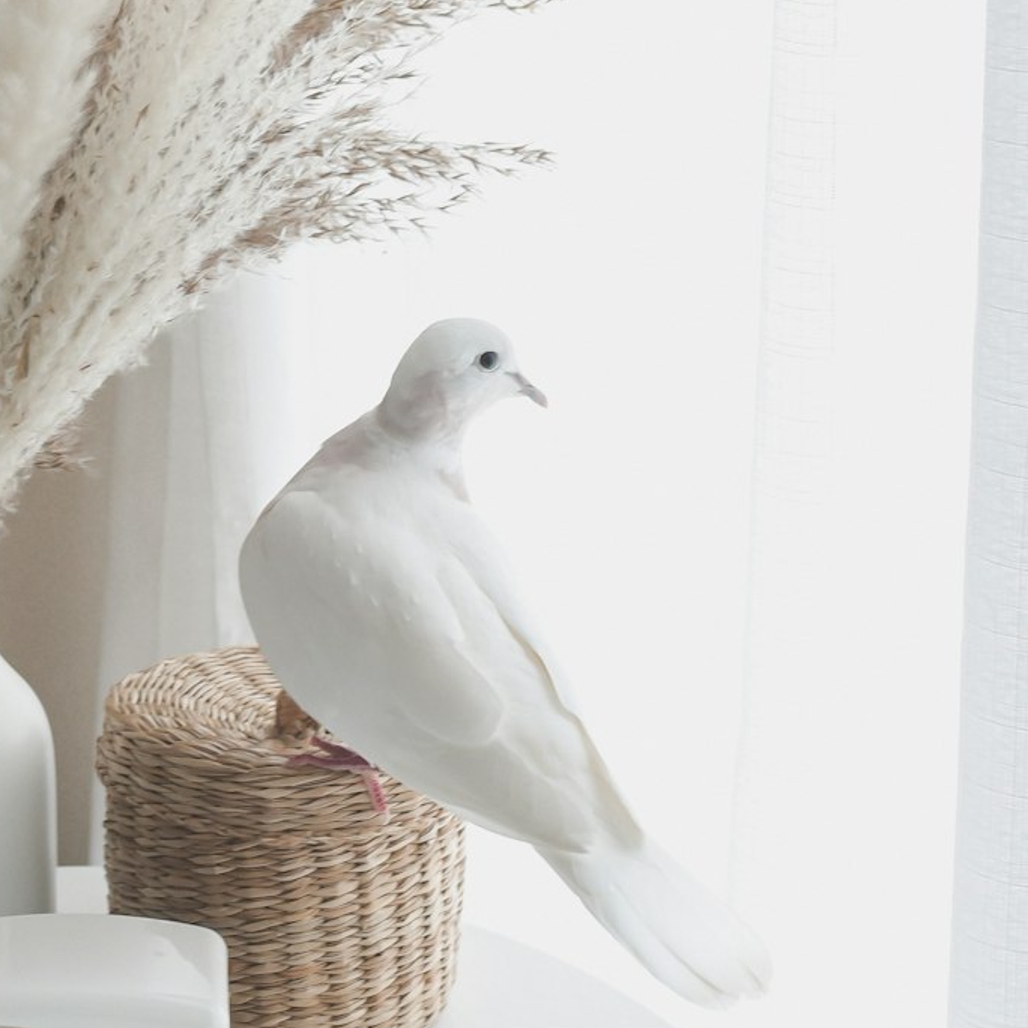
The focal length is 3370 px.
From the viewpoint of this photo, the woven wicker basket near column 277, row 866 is 110.6 cm away.
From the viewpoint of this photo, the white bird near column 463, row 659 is 105.5 cm away.
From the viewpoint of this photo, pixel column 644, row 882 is 106.2 cm away.
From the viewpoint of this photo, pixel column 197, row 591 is 149.7 cm away.
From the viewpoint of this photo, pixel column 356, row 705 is 105.9 cm away.
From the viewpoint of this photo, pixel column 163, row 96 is 105.2 cm away.
